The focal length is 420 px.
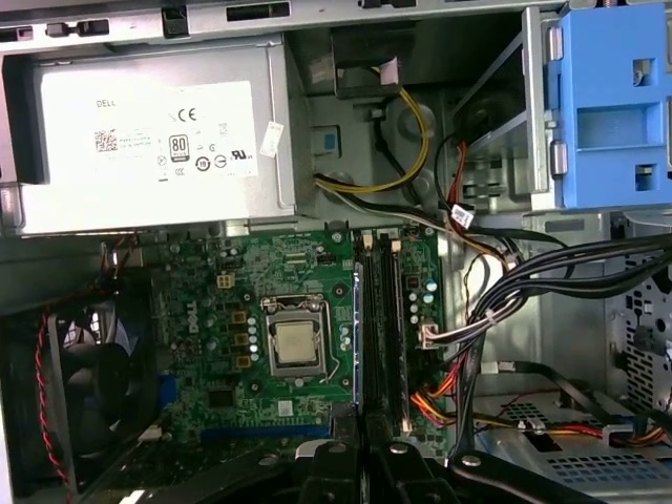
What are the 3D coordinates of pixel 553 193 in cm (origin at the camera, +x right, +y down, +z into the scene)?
(9.6, -2.7, 18.2)

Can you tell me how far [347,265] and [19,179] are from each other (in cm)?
21.5

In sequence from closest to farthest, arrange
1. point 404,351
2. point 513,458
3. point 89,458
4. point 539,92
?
point 539,92 → point 89,458 → point 513,458 → point 404,351

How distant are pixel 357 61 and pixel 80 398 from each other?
223 mm

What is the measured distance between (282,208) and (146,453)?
246 millimetres

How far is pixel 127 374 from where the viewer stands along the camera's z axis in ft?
0.845

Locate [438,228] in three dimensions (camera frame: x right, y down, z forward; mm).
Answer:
(79, -21, 316)

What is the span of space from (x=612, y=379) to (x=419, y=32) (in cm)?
32.2

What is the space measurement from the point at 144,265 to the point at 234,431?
0.154m

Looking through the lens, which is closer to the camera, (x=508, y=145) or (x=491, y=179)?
(x=508, y=145)

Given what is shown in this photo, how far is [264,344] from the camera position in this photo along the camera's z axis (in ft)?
1.104

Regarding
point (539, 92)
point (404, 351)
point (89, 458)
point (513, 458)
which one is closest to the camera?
point (539, 92)

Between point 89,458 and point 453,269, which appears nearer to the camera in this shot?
point 89,458

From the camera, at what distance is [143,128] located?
7.47 inches

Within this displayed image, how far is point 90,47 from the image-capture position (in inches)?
7.15

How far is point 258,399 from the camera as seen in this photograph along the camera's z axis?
1.122 feet

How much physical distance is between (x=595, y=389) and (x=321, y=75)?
33.3 cm

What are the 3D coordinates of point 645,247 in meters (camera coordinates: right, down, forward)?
(0.167, -0.005, 0.221)

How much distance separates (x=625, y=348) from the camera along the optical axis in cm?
33.6

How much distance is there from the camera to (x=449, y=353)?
335mm

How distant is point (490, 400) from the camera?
0.340 meters

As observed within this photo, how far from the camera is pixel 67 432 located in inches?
7.86

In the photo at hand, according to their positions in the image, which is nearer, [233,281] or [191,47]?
[191,47]
